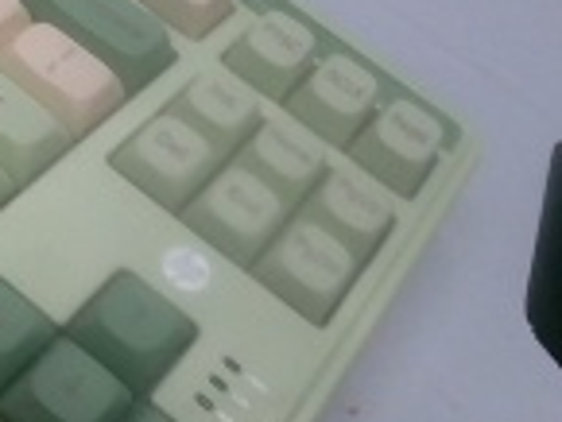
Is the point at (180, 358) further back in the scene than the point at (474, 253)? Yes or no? no
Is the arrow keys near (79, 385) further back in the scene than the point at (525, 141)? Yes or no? no
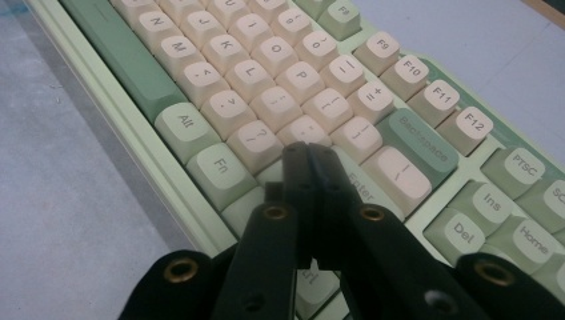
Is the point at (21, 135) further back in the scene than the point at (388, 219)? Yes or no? yes
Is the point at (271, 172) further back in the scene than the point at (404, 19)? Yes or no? no
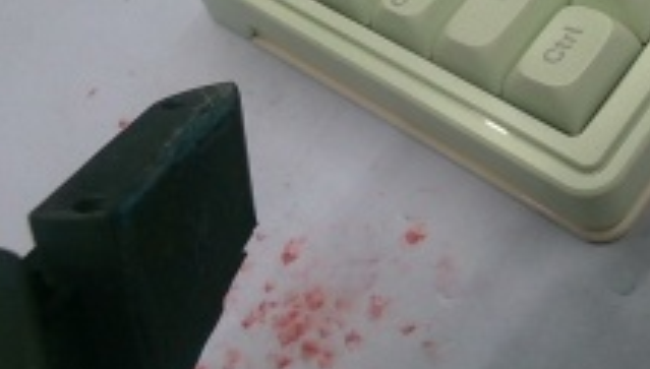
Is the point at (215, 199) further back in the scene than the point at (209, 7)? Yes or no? no
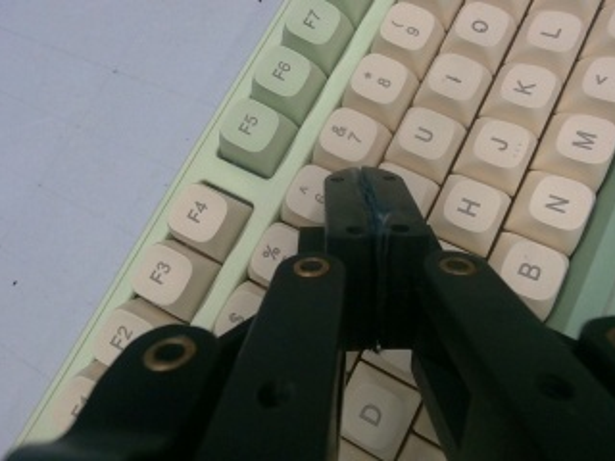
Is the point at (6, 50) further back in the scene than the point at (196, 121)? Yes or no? yes
